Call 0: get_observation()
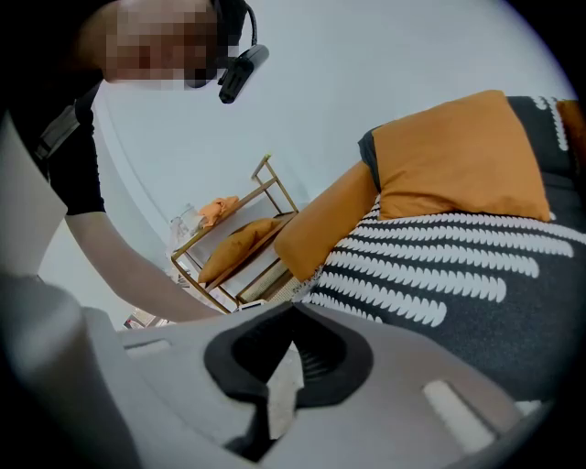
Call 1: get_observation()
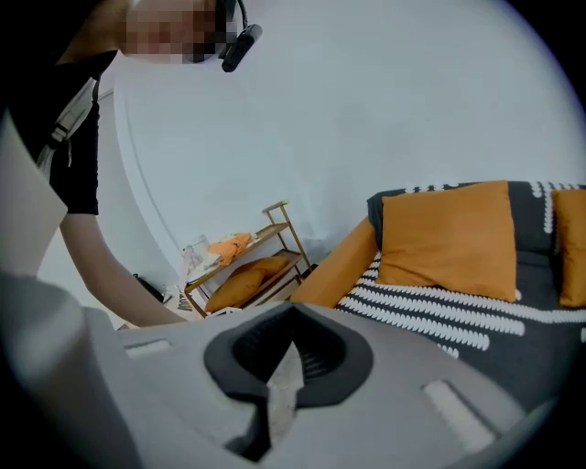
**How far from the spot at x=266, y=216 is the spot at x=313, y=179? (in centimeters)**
43.2

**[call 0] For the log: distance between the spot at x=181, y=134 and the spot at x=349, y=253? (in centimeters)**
118.4

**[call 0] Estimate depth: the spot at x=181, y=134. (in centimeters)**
64.8

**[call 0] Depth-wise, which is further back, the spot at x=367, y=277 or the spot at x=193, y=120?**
spot at x=193, y=120

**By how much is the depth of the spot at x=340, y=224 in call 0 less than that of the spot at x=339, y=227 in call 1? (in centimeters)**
52.1

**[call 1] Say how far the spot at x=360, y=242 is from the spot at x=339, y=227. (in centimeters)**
38.8

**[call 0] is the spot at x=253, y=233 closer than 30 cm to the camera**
no

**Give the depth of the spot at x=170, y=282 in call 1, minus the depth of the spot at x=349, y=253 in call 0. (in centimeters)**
39.0

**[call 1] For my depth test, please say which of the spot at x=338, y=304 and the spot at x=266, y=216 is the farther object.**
spot at x=266, y=216

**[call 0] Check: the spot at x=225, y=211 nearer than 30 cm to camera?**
no

